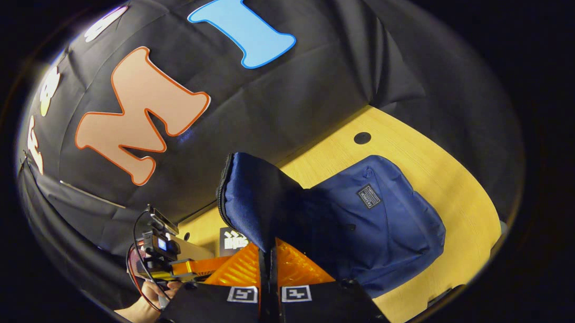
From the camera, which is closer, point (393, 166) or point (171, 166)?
point (393, 166)

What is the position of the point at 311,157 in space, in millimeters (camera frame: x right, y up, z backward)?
(80, 15, -547)

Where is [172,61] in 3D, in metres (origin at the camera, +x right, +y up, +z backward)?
(-0.267, 0.284, -0.263)

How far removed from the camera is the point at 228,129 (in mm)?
431

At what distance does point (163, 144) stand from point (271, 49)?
1.337ft

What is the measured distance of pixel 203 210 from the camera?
1.914 ft

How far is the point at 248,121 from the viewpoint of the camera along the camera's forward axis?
441 millimetres

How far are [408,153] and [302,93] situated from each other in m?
0.352

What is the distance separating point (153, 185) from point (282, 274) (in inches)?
21.23

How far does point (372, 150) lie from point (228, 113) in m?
0.417

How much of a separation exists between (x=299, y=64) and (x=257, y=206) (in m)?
0.433

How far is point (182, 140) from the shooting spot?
1.269ft

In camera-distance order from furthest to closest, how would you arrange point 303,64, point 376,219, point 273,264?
1. point 303,64
2. point 376,219
3. point 273,264

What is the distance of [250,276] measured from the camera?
7.5 cm

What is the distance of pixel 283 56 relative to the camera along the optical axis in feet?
1.198

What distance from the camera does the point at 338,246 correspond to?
10.01 inches

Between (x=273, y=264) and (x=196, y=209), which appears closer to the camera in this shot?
(x=273, y=264)

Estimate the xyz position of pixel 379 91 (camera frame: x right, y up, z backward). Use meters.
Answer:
(0.354, 0.298, -0.515)

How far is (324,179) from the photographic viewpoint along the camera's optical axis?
0.458m

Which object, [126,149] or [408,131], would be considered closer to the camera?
[126,149]

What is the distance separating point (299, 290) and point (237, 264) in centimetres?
4.8

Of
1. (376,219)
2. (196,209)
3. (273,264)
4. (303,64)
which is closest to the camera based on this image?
(273,264)

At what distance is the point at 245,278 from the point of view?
0.240ft
